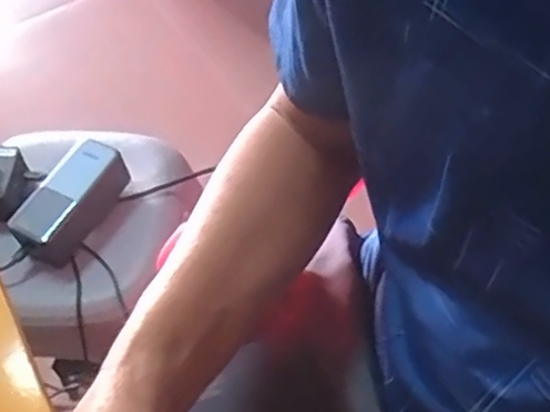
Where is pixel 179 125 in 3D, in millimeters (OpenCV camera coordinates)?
(-246, -207, 1794)

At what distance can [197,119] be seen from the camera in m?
1.82

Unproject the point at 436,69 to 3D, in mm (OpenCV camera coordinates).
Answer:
(69, -59, 294)

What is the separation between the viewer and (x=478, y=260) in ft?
1.07

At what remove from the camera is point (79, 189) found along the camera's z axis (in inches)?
28.54

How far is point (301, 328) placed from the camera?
1.617 ft

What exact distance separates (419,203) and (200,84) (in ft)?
4.98

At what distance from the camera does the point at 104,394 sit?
1.079ft

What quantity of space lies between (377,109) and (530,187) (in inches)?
3.57

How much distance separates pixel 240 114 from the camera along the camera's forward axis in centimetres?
189.7

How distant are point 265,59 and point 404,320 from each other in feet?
5.16

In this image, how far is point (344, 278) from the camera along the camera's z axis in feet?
1.72

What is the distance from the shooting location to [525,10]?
0.795 feet

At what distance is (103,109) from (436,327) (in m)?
1.42

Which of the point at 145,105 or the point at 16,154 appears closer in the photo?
the point at 16,154

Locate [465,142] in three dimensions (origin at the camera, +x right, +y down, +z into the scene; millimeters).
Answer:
(82, -27, 296)

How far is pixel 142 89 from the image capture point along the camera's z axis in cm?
171.1

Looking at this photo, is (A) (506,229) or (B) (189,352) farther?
(B) (189,352)

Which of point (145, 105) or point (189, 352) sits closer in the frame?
point (189, 352)

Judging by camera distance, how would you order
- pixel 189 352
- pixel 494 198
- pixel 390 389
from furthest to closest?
pixel 390 389, pixel 189 352, pixel 494 198

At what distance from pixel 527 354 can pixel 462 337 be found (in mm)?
39

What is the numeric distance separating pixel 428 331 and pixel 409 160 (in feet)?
0.35

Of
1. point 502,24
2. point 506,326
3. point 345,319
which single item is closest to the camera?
point 502,24
